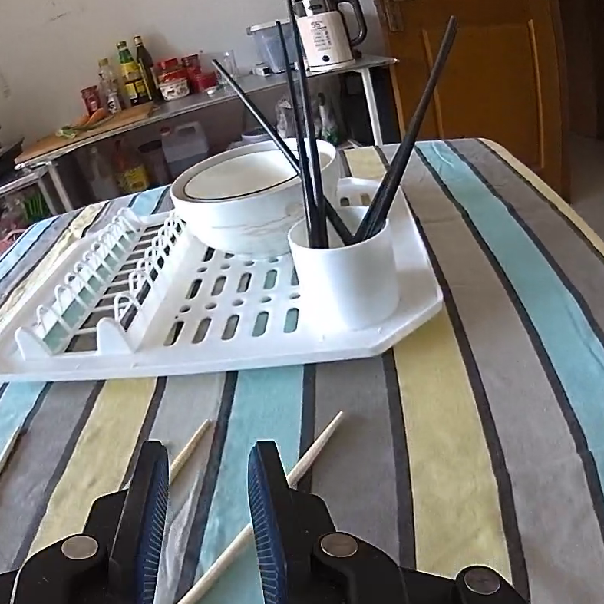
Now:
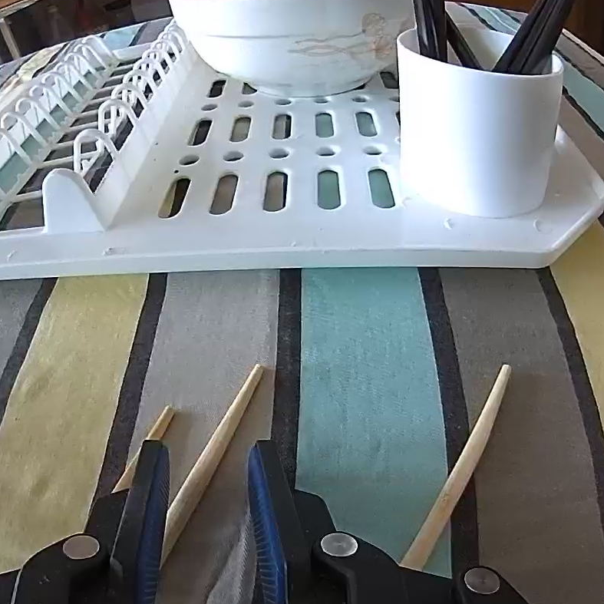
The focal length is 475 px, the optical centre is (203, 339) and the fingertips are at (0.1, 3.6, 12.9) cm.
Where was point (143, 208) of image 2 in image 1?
[156, 340]
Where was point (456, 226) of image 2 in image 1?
[326, 339]
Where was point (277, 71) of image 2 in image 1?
[240, 246]
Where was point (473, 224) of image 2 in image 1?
[337, 336]
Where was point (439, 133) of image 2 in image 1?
[316, 285]
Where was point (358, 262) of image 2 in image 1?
[269, 364]
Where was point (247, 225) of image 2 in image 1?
[211, 348]
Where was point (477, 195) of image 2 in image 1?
[342, 318]
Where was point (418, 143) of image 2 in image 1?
[307, 292]
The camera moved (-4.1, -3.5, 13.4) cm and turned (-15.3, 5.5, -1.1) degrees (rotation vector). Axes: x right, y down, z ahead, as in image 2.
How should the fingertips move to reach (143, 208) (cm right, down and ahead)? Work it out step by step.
In image 1: (156, 340)
Lens distortion: small
Without the rotation = (156, 340) rotated by (15.3, -5.5, 1.1) degrees = (108, 208)
Disparity in x = 108 − 143 = -35 px
Pixels from centre = 108 − 203 = -95 px
Depth = (focal length × move right − pixels from centre × move ahead) / disparity = (475 × (-4.1) − (-95) × 13.4) / (-35) = (-1947.5 − (-1273)) / (-35) = -674.5 / (-35) = 19.3 cm
Right of the camera ≈ -2.5 cm
Down from the camera ≈ -5.5 cm
From the fingertips = (right, down, depth) − fingertips = (-2.5, -5.5, 19.3) − (0.1, 3.6, 12.9) = (-2.6, -9.1, 6.4) cm
Would closing now pinch that exact spot? no
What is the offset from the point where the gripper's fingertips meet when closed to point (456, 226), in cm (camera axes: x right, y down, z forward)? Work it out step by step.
In image 1: (326, 339)
Lens distortion: too large to triangulate
Depth ≈ 15.0 cm
Right of the camera ≈ 9.1 cm
Down from the camera ≈ -4.1 cm
From the fingertips = (right, down, depth) − fingertips = (9.1, -4.1, 15.0) − (0.1, 3.6, 12.9) = (9.0, -7.7, 2.1) cm
Would closing now pinch that exact spot? no
